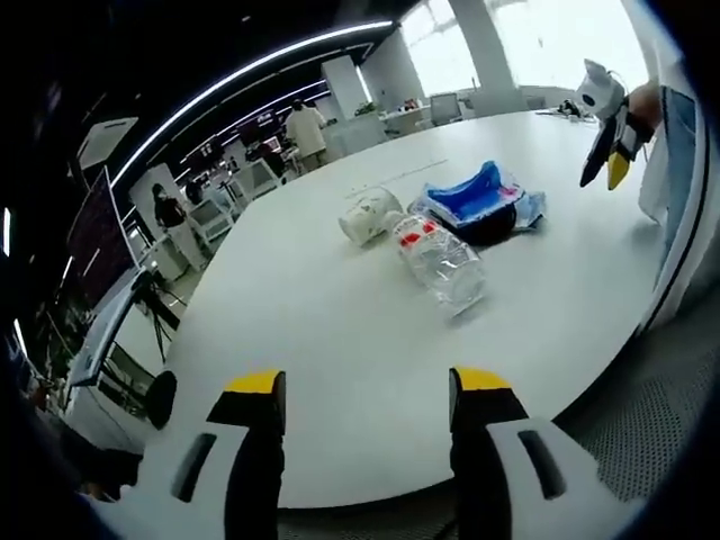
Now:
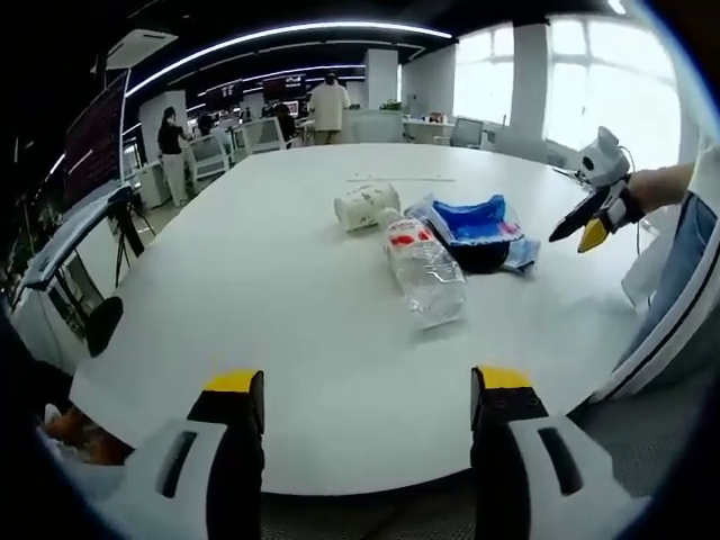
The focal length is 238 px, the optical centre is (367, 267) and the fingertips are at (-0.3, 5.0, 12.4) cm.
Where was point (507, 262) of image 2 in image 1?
[518, 224]
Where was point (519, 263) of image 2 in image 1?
[529, 221]
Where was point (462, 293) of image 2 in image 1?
[481, 270]
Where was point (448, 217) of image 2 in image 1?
[447, 201]
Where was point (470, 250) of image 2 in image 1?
[478, 225]
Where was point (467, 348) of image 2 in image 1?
[499, 322]
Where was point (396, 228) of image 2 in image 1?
[401, 230]
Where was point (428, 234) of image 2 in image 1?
[432, 225]
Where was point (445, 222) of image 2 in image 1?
[445, 207]
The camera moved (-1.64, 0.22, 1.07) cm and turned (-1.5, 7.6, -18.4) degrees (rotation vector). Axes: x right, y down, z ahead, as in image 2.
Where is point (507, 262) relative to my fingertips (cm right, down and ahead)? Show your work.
Match in image 1: (518, 224)
Lens distortion: too large to triangulate
Depth by eye ≈ 28.3 cm
Right of the camera ≈ 19.1 cm
Down from the camera ≈ -0.7 cm
Offset = (right, down, depth) - fingertips = (19.1, -0.7, 28.3) - (-0.3, 5.0, 12.4) = (19.4, -5.7, 15.9) cm
Between the fingers? no
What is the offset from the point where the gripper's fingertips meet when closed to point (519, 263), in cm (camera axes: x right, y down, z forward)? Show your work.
Match in image 1: (529, 221)
Lens distortion: too large to triangulate
Depth by eye ≈ 28.0 cm
Right of the camera ≈ 21.0 cm
Down from the camera ≈ -0.5 cm
Offset = (right, down, depth) - fingertips = (21.0, -0.5, 28.0) - (-0.3, 5.0, 12.4) = (21.3, -5.5, 15.6) cm
Between the fingers? no
